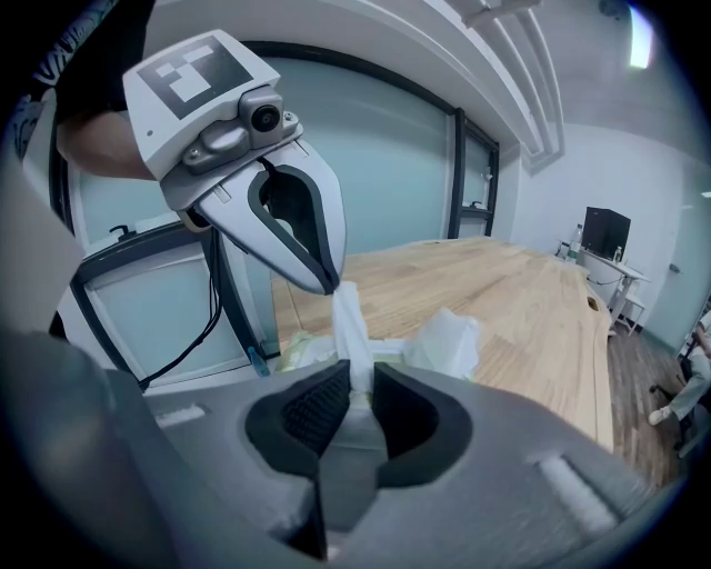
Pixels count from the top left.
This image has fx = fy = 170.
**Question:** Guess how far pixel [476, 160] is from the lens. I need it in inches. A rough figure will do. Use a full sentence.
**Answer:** The depth of pixel [476, 160] is 53 in.

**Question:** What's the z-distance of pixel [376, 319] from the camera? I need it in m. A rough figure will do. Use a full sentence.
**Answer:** Relative to the camera, pixel [376, 319] sits at a depth of 0.26 m.

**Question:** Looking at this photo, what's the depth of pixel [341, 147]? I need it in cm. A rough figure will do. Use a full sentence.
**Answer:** The depth of pixel [341, 147] is 77 cm.

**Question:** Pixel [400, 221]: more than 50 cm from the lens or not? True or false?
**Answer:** True.

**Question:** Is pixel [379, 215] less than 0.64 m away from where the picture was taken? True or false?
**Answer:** False.

